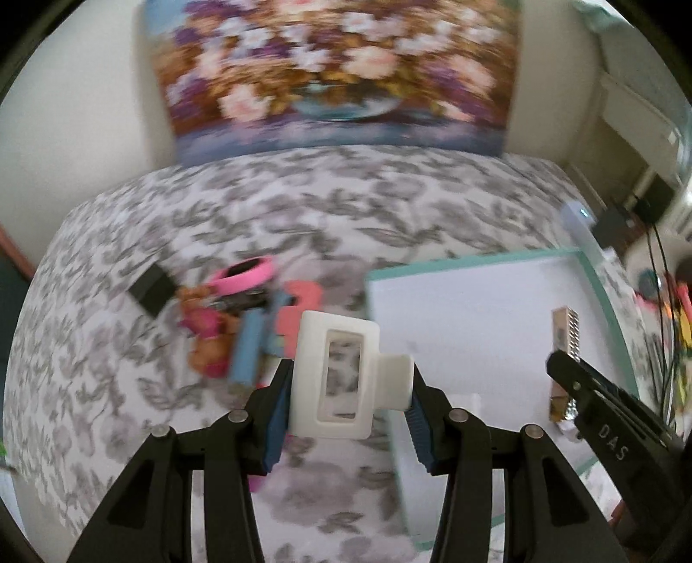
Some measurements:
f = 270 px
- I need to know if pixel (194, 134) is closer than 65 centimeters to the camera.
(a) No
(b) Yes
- (b)
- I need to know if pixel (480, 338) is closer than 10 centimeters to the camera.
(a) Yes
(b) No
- (b)
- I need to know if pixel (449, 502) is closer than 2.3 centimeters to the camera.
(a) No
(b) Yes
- (a)
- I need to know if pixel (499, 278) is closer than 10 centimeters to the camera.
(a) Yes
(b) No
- (b)
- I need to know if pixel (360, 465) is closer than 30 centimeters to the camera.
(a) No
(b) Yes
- (b)
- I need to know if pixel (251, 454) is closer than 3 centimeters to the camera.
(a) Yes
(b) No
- (b)
